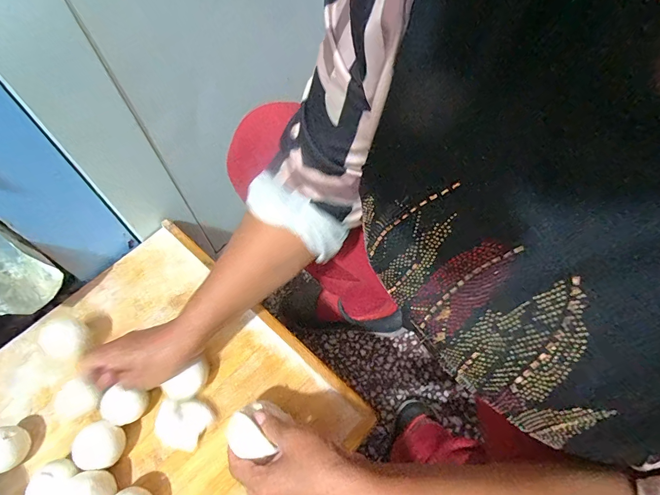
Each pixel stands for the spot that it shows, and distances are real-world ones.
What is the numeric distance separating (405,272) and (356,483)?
0.535 feet

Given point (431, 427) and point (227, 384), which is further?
point (431, 427)

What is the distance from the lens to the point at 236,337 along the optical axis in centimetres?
45.2

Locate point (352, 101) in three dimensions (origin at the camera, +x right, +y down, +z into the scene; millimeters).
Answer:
(14, -94, 238)

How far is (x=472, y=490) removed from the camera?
24.5 cm

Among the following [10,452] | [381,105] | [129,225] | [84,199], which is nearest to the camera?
[381,105]

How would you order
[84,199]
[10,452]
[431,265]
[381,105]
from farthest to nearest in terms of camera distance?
[84,199] > [10,452] > [431,265] > [381,105]

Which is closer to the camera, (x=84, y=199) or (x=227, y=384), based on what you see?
(x=227, y=384)

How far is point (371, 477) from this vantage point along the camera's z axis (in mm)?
265

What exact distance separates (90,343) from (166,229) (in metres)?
0.195

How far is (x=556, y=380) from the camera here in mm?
187

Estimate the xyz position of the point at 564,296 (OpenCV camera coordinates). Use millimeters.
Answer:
(117, 25, 183)

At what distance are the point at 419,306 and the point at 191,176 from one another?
1.700ft

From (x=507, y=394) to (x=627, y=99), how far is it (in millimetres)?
167

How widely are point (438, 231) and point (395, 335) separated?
492 millimetres

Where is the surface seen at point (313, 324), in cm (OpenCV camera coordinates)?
(-3.3, 15.5, 69.8)

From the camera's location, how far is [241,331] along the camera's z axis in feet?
1.496

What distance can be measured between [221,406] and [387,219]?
303mm

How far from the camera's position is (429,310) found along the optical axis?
0.252 m

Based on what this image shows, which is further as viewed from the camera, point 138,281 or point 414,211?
point 138,281

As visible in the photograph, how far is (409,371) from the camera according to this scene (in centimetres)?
65.1

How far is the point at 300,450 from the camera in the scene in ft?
0.945

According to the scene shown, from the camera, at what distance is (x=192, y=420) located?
0.381m
